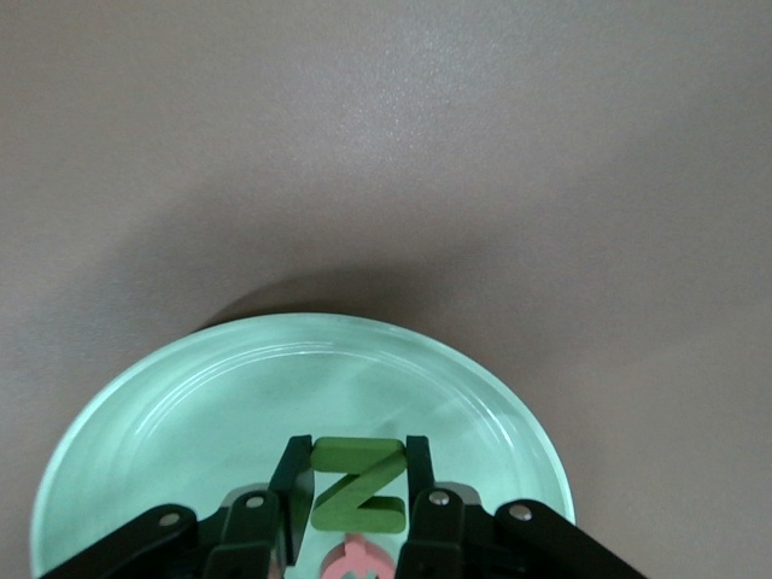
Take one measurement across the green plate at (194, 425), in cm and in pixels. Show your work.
Actual span ~ 16.3 cm
Edge pixels: (53, 456), (526, 407)
Span in pixels = sqrt((526 - 53)**2 + (456 - 407)**2) = 476 px
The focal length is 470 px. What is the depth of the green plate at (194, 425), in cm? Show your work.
Distance = focal length * actual span / span in pixels = 470 * 16.3 / 476 = 16.1 cm
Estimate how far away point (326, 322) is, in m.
0.15
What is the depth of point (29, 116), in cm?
15.5
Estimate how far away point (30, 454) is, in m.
0.18
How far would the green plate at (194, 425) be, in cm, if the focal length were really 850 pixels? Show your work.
Distance = focal length * actual span / span in pixels = 850 * 16.3 / 476 = 29.1 cm
